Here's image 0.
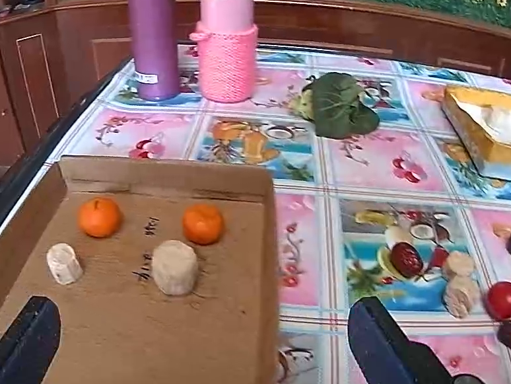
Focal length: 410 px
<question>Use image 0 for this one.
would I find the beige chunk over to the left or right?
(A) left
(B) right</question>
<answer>(A) left</answer>
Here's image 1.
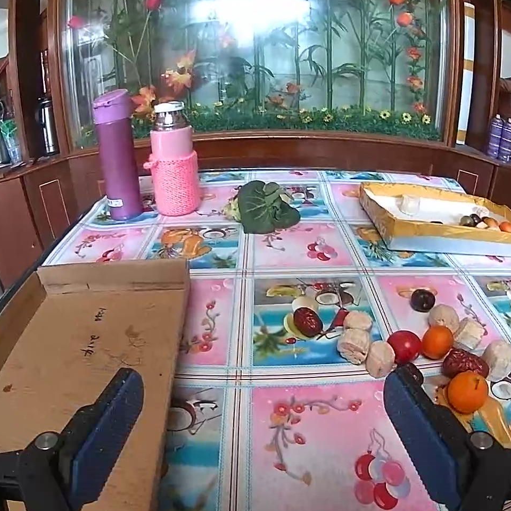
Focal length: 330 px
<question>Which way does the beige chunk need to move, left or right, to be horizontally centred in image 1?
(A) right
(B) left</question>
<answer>(B) left</answer>
